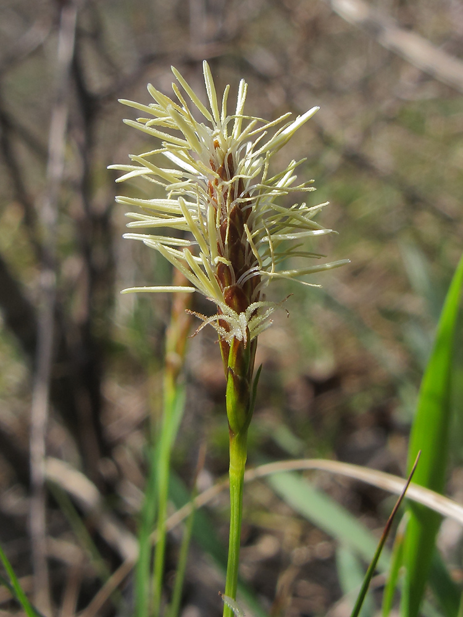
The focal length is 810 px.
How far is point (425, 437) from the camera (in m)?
0.05
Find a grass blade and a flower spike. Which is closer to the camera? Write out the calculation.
Grass blade: at (327, 514), depth ~ 7.6 cm
Flower spike: at (221, 202), depth ~ 4.2 cm
Comparison: 4.2 < 7.6
Closer to the camera: flower spike
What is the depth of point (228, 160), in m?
0.04
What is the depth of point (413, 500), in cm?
5.4
